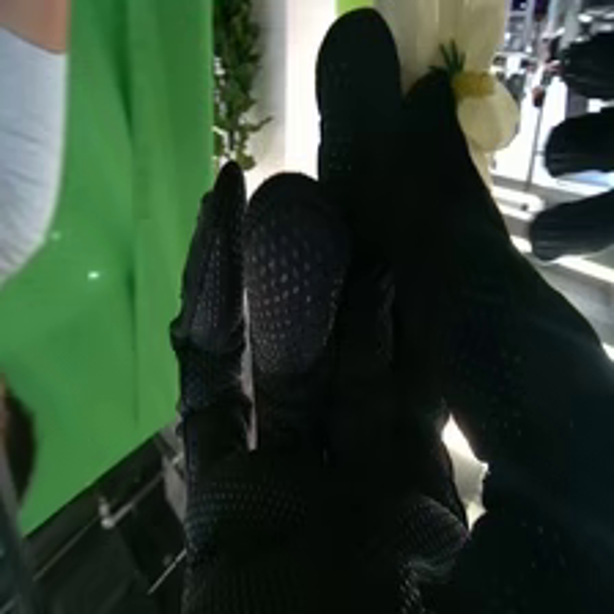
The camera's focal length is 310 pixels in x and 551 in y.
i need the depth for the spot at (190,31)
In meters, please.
1.123 m

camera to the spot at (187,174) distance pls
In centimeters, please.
123.2 cm

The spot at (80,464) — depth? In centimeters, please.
124.3 cm

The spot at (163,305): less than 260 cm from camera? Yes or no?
Yes

